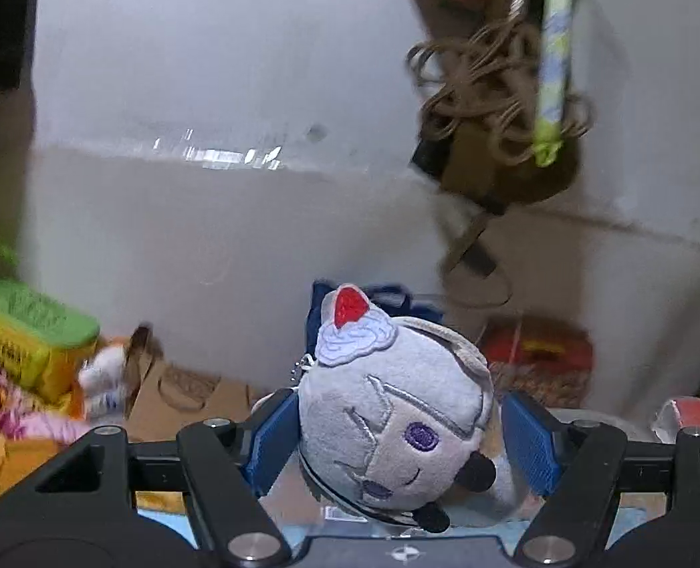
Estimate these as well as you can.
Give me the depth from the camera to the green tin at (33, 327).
84.0 centimeters.
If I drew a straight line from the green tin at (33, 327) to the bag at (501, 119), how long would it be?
92.1 centimeters.
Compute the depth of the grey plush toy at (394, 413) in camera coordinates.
12.6 centimeters.
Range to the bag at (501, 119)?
67.6 centimeters.
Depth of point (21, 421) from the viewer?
72.3 centimeters.
